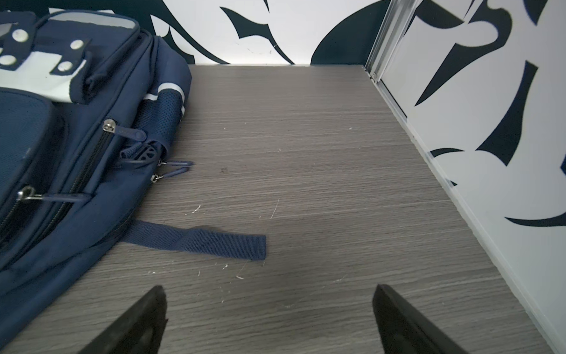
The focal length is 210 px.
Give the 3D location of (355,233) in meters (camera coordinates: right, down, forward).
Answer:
(0.082, 0.060, 0.248)

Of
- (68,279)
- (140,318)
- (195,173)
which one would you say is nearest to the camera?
(140,318)

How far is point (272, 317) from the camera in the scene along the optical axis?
194mm

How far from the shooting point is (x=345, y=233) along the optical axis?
0.25 m

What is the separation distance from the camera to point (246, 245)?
8.89 inches

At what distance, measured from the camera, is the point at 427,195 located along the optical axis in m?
0.30

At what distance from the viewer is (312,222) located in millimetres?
250

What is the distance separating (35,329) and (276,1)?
0.52m

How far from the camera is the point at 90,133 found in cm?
20.5

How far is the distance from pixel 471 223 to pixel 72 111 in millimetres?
476

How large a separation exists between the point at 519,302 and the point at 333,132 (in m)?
0.27

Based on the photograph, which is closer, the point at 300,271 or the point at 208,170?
the point at 300,271

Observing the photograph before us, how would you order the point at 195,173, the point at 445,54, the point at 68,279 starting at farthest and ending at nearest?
1. the point at 445,54
2. the point at 195,173
3. the point at 68,279

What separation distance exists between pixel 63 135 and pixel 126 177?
61mm

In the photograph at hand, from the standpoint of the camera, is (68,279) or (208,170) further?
(208,170)

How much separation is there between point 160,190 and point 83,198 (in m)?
0.08

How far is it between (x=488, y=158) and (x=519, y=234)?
0.10 meters

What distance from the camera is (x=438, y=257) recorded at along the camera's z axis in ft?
0.80

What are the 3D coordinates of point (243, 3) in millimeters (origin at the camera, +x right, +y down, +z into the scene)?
(-76, -305, 396)

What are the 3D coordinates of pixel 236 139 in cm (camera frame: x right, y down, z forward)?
(-7.1, -5.2, 31.7)

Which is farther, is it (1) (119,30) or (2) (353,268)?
(1) (119,30)

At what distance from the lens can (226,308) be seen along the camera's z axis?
19.4cm

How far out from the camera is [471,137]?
1.069ft
